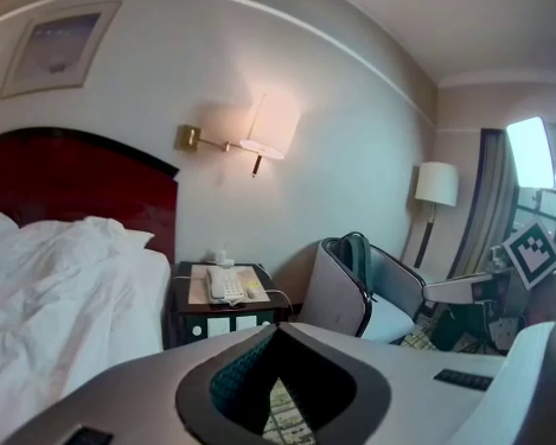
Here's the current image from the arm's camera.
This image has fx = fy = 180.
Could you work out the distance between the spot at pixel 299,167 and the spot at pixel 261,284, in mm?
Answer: Estimated: 750 mm.
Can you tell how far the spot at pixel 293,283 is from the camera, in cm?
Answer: The depth is 135.0 cm.
